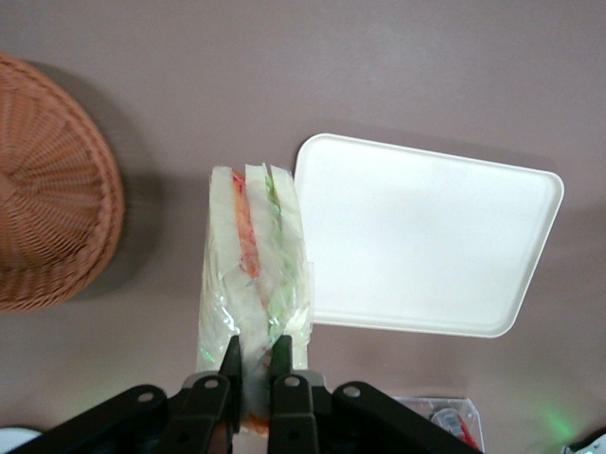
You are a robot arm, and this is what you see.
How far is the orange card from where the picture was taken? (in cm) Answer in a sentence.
There isn't an orange card in this view.

The tray at column 425, row 236 is how far from the camera? (in cm) Tell me briefly.
52.1 cm or so.

Give me the range from the camera to the sandwich. (in cm) Answer in a sentence.
I'd say 15.7 cm.

Say which is nearer to the lens: the basket or the surface at column 93, row 347. Answer in a sentence.
The nearer one is the basket.

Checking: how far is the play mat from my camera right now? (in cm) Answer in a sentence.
This photo doesn't show any play mat.

Looking at this photo, would you say the surface at column 266, row 412 is nearer to the camera than the surface at column 79, row 280? Return a boolean.
True

If I'm looking through this camera, how far away is the surface at column 127, row 48? (in cm) Tell me briefly.
Around 41.3 cm.

